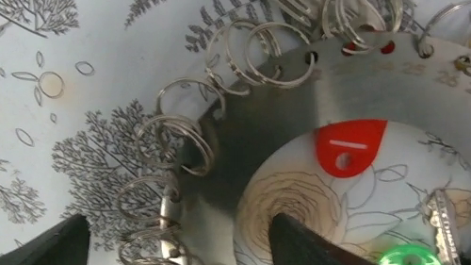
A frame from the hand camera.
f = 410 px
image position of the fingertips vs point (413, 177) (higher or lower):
lower
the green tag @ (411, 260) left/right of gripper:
right
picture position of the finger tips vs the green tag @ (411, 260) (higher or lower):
higher
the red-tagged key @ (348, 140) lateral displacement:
right 2 in
